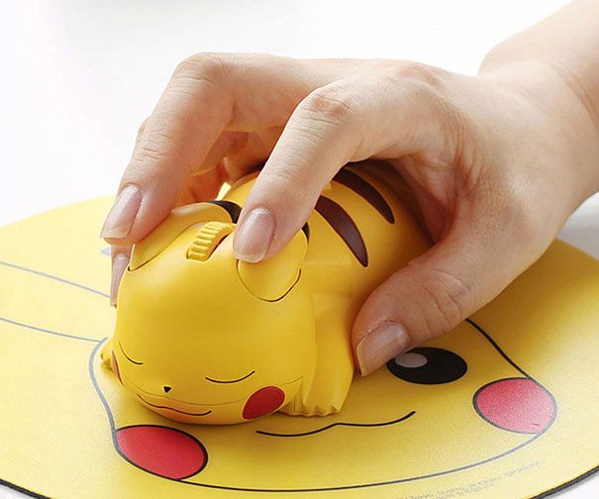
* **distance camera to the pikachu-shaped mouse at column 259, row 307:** 44 centimetres
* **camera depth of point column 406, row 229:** 51 centimetres
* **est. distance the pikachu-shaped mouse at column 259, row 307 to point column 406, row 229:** 8 centimetres
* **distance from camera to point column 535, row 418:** 47 centimetres
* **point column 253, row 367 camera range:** 44 centimetres
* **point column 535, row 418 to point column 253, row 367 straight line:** 8 centimetres
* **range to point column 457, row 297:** 49 centimetres
